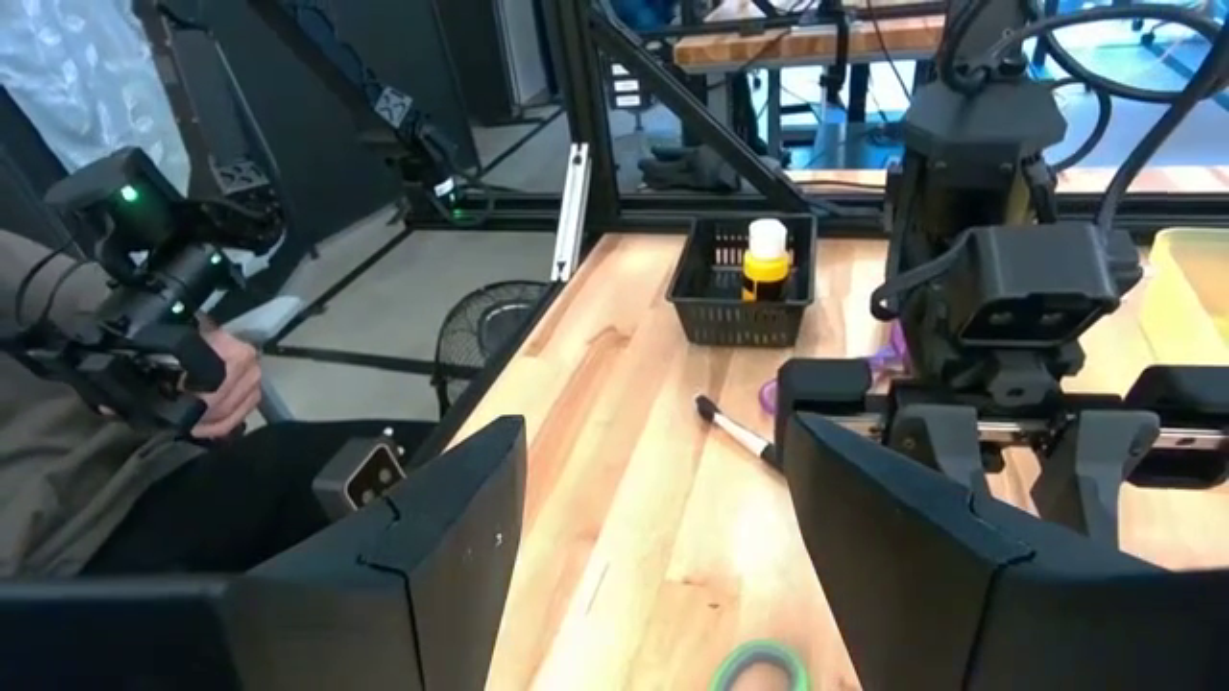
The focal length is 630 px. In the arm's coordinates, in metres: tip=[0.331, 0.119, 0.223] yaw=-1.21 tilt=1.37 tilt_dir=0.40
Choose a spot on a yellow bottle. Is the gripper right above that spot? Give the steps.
Yellow bottle: pixel (767, 260)
Going straight down, the gripper lands: below the image
Error right in the image ≈ 0.076 m
Error up in the image ≈ 0.341 m
Image right, in the arm's axes = (cos(yaw), sin(yaw)) = (cos(-1.21), sin(-1.21)) = (0.353, -0.936)
Image up, in the arm's axes = (-sin(yaw), cos(yaw)) = (0.936, 0.353)
Move = error right × image right + error up × image up = 0.076 × (0.353, -0.936) + 0.341 × (0.936, 0.353) = (0.346, 0.049) m
Target = tip + move = (0.331, 0.119) + (0.346, 0.049) = (0.677, 0.168) m
Length of the move = √(0.346² + 0.049²) = 0.349 m
Lined up (within 0.02 m)? 0.349 ≥ 0.02, so no
